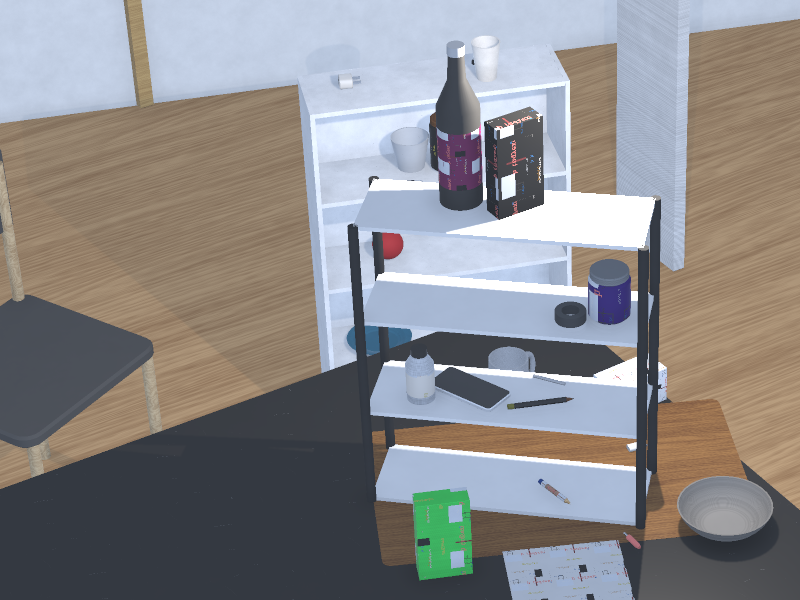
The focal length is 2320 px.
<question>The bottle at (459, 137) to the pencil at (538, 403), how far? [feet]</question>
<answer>Around 1.8ft, point to point.</answer>
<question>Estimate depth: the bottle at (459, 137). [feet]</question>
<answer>Somewhere near 12.9ft.</answer>
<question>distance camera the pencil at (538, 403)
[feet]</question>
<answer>13.7ft, roughly.</answer>
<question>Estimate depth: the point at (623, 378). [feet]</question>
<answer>It's 14.6ft away.</answer>
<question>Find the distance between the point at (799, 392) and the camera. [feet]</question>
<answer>Maybe 18.7ft.</answer>
